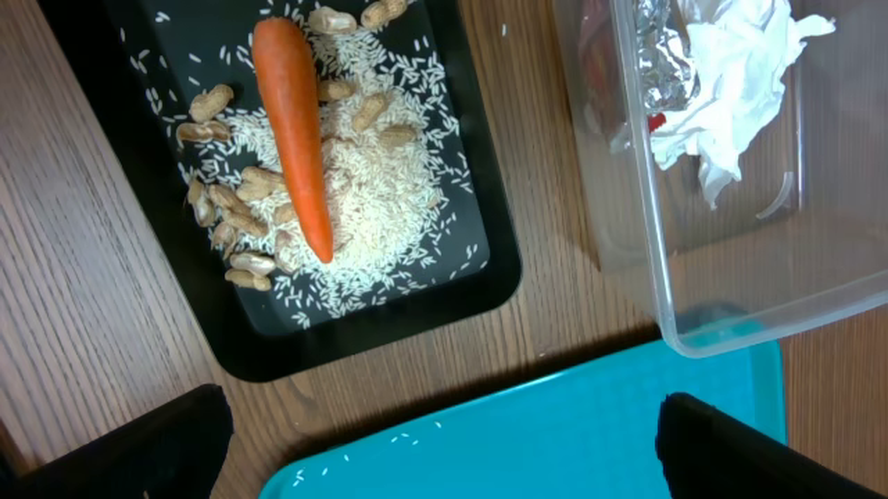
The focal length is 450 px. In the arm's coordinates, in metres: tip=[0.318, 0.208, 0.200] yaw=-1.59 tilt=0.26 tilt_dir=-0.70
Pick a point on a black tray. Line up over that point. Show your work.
Black tray: at (264, 351)
Going straight down, the gripper lands at: (392, 224)
Offset right in the picture ≈ -0.084 m
Offset up in the picture ≈ -0.081 m
Picture right, in the arm's axes = (cos(yaw), sin(yaw)) = (cos(-1.59), sin(-1.59)) = (-0.019, -1.000)
Picture up, in the arm's axes = (-sin(yaw), cos(yaw)) = (1.000, -0.019)
Move = offset right × picture right + offset up × picture up = -0.084 × (-0.019, -1.000) + (-0.081) × (1.000, -0.019) = (-0.079, 0.086) m
Goal = tip + move = (0.318, 0.208) + (-0.079, 0.086) = (0.239, 0.294) m
Length of the move = √((-0.079)² + 0.086²) = 0.117 m
Already lined up (within 0.02 m)? 0.117 ≥ 0.02, so no
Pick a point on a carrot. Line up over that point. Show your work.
Carrot: at (282, 53)
Going straight down, the gripper lands at: (392, 224)
Offset right in the picture ≈ -0.056 m
Offset up in the picture ≈ 0.096 m
Picture right, in the arm's axes = (cos(yaw), sin(yaw)) = (cos(-1.59), sin(-1.59)) = (-0.019, -1.000)
Picture up, in the arm's axes = (-sin(yaw), cos(yaw)) = (1.000, -0.019)
Move = offset right × picture right + offset up × picture up = -0.056 × (-0.019, -1.000) + 0.096 × (1.000, -0.019) = (0.097, 0.054) m
Goal = tip + move = (0.318, 0.208) + (0.097, 0.054) = (0.415, 0.262) m
Length of the move = √(0.097² + 0.054²) = 0.111 m
Already lined up (within 0.02 m)? 0.111 ≥ 0.02, so no
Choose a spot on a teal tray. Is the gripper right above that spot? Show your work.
Teal tray: at (550, 438)
Going straight down, the gripper lands at: (392, 224)
Offset right in the picture ≈ 0.120 m
Offset up in the picture ≈ -0.175 m
Picture right, in the arm's axes = (cos(yaw), sin(yaw)) = (cos(-1.59), sin(-1.59)) = (-0.019, -1.000)
Picture up, in the arm's axes = (-sin(yaw), cos(yaw)) = (1.000, -0.019)
Move = offset right × picture right + offset up × picture up = 0.120 × (-0.019, -1.000) + (-0.175) × (1.000, -0.019) = (-0.177, -0.117) m
Goal = tip + move = (0.318, 0.208) + (-0.177, -0.117) = (0.141, 0.091) m
Length of the move = √((-0.177)² + (-0.117)²) = 0.212 m
Lined up (within 0.02 m)? 0.212 ≥ 0.02, so no
